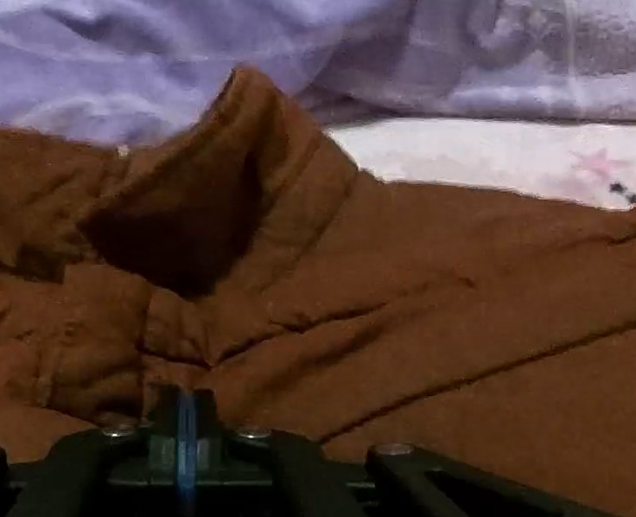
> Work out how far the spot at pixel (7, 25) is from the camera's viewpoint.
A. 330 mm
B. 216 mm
A.
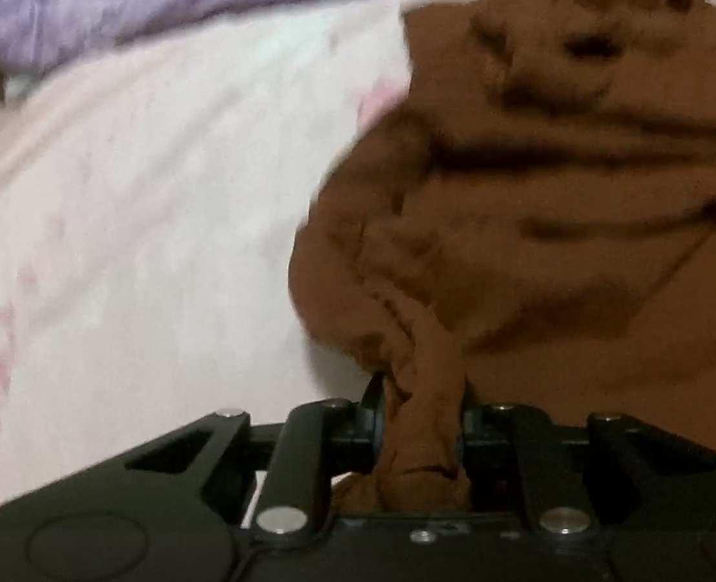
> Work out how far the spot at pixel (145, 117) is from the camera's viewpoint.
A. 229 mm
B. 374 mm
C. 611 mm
B.
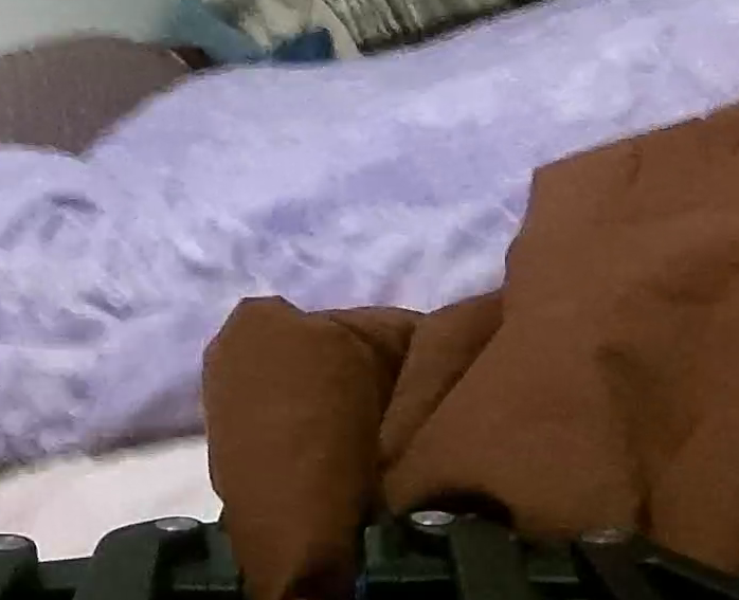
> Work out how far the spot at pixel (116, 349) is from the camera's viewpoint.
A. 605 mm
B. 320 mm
A.
